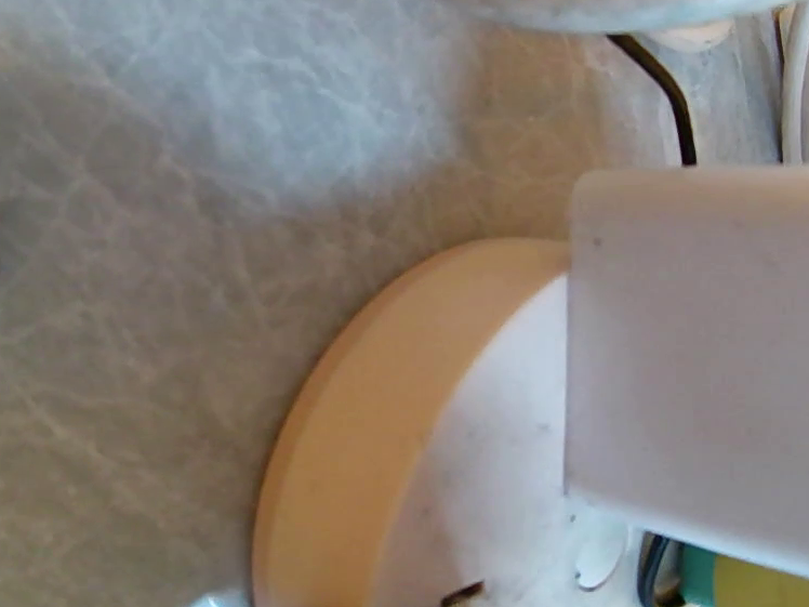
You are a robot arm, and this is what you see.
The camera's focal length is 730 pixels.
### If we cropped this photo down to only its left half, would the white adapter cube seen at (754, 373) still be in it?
no

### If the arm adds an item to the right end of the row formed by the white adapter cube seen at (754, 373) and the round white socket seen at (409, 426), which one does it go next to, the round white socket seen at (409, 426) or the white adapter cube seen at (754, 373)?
the white adapter cube

